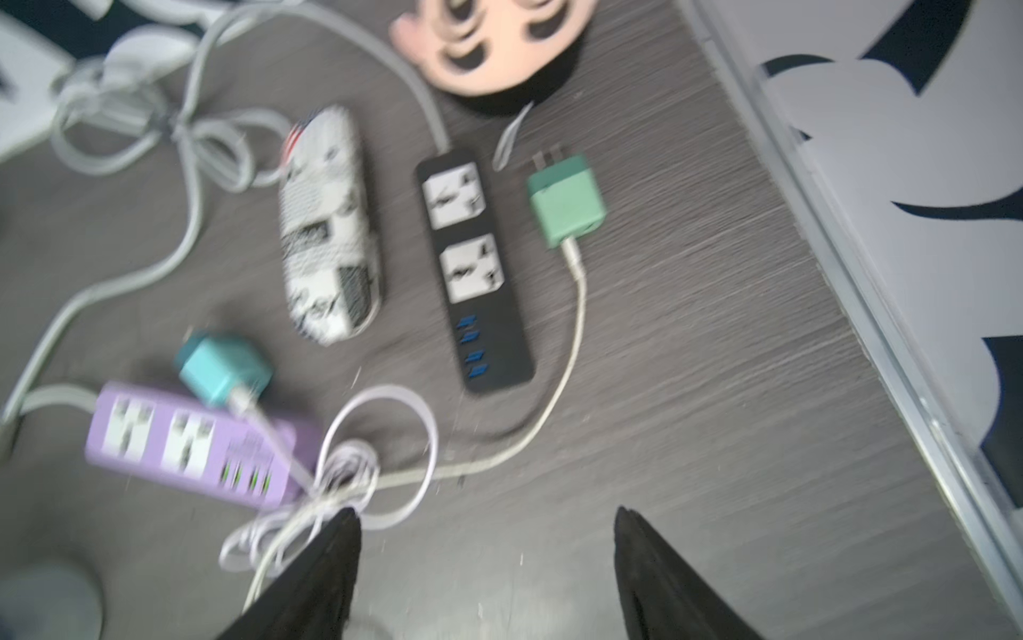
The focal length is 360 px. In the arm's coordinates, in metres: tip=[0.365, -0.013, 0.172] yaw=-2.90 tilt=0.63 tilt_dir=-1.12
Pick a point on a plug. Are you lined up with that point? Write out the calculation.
Plug: at (566, 201)
Going straight down, the gripper lands at: (529, 437)
Gap right in the image ≈ 0.029 m
Gap up in the image ≈ 0.150 m
Image right, in the arm's axes = (cos(yaw), sin(yaw)) = (cos(-2.90), sin(-2.90)) = (-0.971, -0.239)
Image up, in the arm's axes = (-sin(yaw), cos(yaw)) = (0.239, -0.971)
Move = gap right * image right + gap up * image up = 0.029 * (-0.971, -0.239) + 0.150 * (0.239, -0.971) = (0.008, -0.153) m
New position = tip + move = (0.365, -0.013) + (0.008, -0.153) = (0.373, -0.166) m
Length of the move = sqrt(0.008^2 + (-0.153)^2) = 0.153 m
Lined up (within 0.02 m)? 0.153 >= 0.02, so no
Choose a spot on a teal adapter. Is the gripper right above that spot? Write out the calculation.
Teal adapter: at (218, 363)
Going straight down, the gripper lands at: (529, 437)
Gap right in the image ≈ -0.206 m
Gap up in the image ≈ 0.047 m
Image right, in the arm's axes = (cos(yaw), sin(yaw)) = (cos(-2.90), sin(-2.90)) = (-0.971, -0.239)
Image up, in the arm's axes = (-sin(yaw), cos(yaw)) = (0.239, -0.971)
Move = gap right * image right + gap up * image up = -0.206 * (-0.971, -0.239) + 0.047 * (0.239, -0.971) = (0.211, 0.004) m
New position = tip + move = (0.365, -0.013) + (0.211, 0.004) = (0.576, -0.009) m
Length of the move = sqrt(0.211^2 + 0.004^2) = 0.211 m
Lined up (within 0.02 m)? 0.211 >= 0.02, so no
